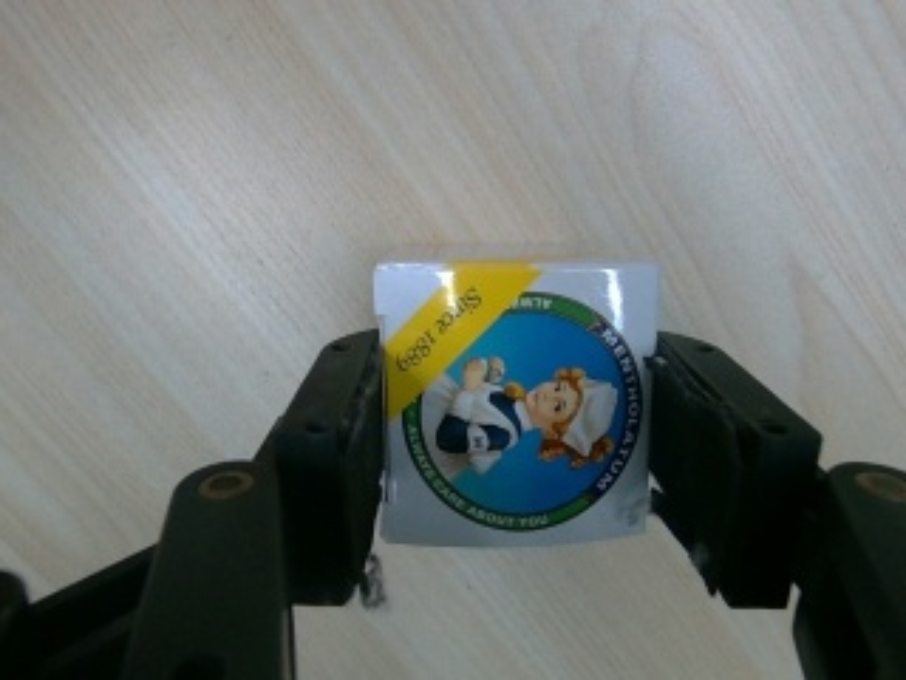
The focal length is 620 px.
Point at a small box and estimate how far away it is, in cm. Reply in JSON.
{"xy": [516, 335], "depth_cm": 8.9}
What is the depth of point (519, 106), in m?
0.15
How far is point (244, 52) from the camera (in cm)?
14.2
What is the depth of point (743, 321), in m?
0.16
